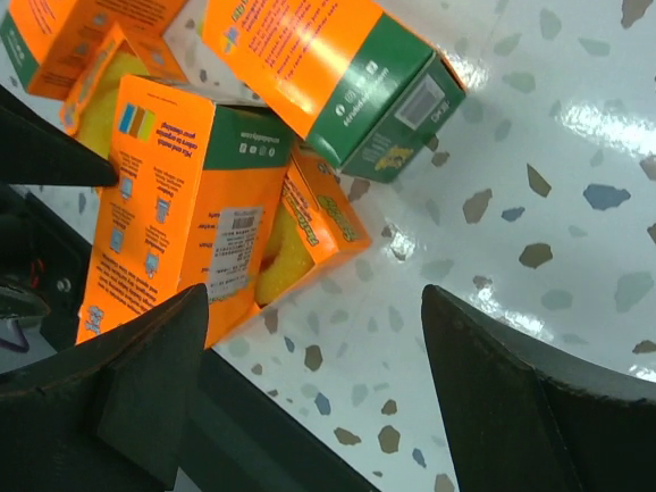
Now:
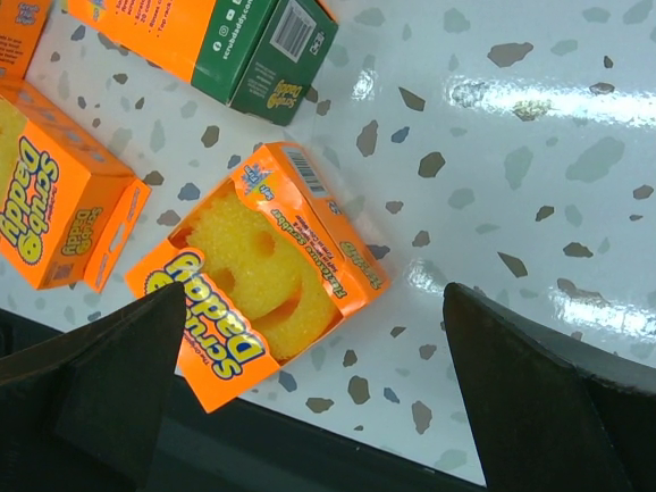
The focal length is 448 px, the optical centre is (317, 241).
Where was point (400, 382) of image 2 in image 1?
[432, 449]
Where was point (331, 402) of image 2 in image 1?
[359, 440]
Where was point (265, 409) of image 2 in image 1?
[294, 420]
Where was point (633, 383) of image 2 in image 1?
on the gripper
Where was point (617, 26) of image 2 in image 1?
out of view
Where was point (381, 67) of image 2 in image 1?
[515, 137]
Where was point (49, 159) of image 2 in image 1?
hidden
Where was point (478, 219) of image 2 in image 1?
[567, 327]
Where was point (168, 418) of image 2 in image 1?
[204, 393]
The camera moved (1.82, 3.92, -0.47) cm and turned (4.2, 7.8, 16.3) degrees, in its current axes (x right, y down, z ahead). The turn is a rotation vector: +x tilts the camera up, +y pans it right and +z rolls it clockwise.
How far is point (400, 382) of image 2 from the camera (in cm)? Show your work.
In image 1: (432, 449)
Lens distortion: small
Corrected for the turn = (432, 449) rotated by (-4.2, -7.8, -16.3) degrees = (430, 449)
Shift in y = 449 - 382 = 67 px
Pixels from centre = 449 - 241 = 208 px
Depth = (focal length * move down - pixels from centre * move ahead) / shift = (448 * 3.92 - 208 * (-0.47)) / 67 = (1756.16 - (-97.76)) / 67 = 1853.92 / 67 = 27.7 cm
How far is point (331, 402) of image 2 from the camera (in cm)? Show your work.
In image 1: (359, 440)
Lens distortion: small
Corrected for the turn = (359, 440) rotated by (-4.2, -7.8, -16.3) degrees = (359, 466)
Shift in y = 466 - 402 = 64 px
Pixels from centre = 466 - 241 = 225 px
Depth = (focal length * move down - pixels from centre * move ahead) / shift = (448 * 3.92 - 225 * (-0.47)) / 64 = (1756.16 - (-105.75)) / 64 = 1861.91 / 64 = 29.1 cm
